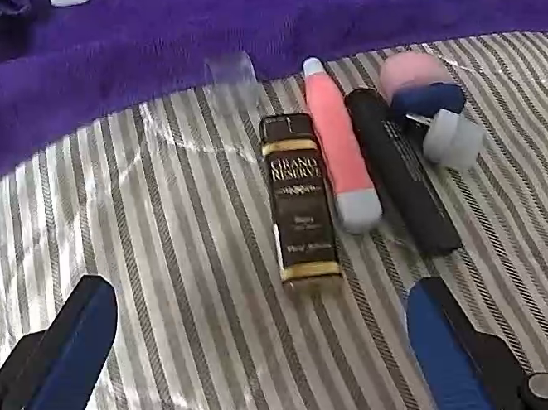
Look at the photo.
Question: If the robot clears objects from right to left in the image, which does it pick first, the pink puff or the dark bottle at (301, 206)?
a) the pink puff b) the dark bottle
Answer: a)

Question: Which way, right or left in the camera view, would the dark bottle at (301, 206) need to slide to close the horizontal gap with the pink puff?
a) left b) right
Answer: b)

Question: To fix the centring error on the black tube at (398, 175), should the camera be rotated left or right?
a) left b) right
Answer: b)

